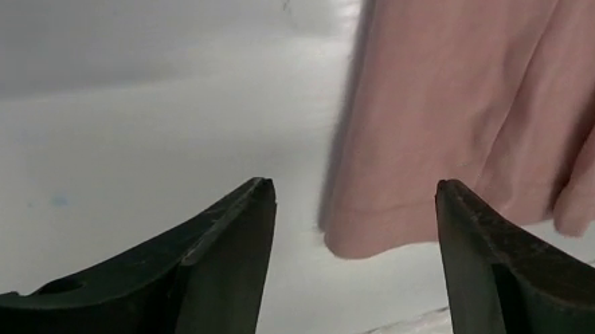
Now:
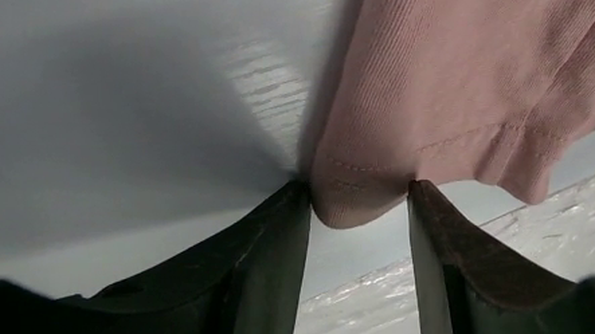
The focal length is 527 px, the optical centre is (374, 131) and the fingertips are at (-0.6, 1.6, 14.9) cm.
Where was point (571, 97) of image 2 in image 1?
[496, 181]
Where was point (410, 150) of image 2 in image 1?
[386, 207]
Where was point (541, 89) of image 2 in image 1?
[476, 174]
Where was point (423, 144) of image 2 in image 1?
[396, 204]
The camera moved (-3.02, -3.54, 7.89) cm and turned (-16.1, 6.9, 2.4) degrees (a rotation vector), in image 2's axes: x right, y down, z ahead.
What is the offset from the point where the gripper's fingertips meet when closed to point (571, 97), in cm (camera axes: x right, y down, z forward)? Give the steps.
In image 1: (496, 181)
Lens distortion: small
Without the rotation = (496, 181) rotated by (16.1, -6.9, -2.4) degrees = (430, 28)
Shift in x = 430 − 571 = -141 px
Pixels from centre = 430 − 374 = 56 px
Depth = (focal length × move right − pixels from centre × move ahead) / shift = (527 × (-3.02) − 56 × 7.89) / (-141) = (-1591.54 − 441.84) / (-141) = -2033.38 / (-141) = 14.4 cm
Right of the camera = (x − centre x) × depth / focal length = (571 − 374) × 14.4 / 527 = 5.4 cm
Down from the camera = (y − centre y) × depth / focal length = (97 − 131) × 14.4 / 527 = -0.9 cm
Offset = (right, down, depth) − fingertips = (5.4, -0.9, 14.4) − (-0.6, 1.6, 14.9) = (6.0, -2.5, -0.5) cm
Between the fingers? no
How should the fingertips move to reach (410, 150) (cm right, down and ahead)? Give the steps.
In image 1: (386, 207)
Lens distortion: small
Without the rotation = (386, 207) rotated by (16.1, -6.9, -2.4) degrees = (322, 59)
Shift in y = 59 − 150 = -91 px
Pixels from centre = 59 − 131 = -72 px
Depth = (focal length × move down − pixels from centre × move ahead) / shift = (527 × (-3.54) − (-72) × 7.89) / (-91) = (-1865.58 − (-568.08)) / (-91) = -1297.5 / (-91) = 14.3 cm
Right of the camera = (x − centre x) × depth / focal length = (410 − 374) × 14.3 / 527 = 1.0 cm
Down from the camera = (y − centre y) × depth / focal length = (150 − 131) × 14.3 / 527 = 0.5 cm
Offset = (right, down, depth) − fingertips = (1.0, 0.5, 14.3) − (-0.6, 1.6, 14.9) = (1.6, -1.1, -0.6) cm
Between the fingers? maybe
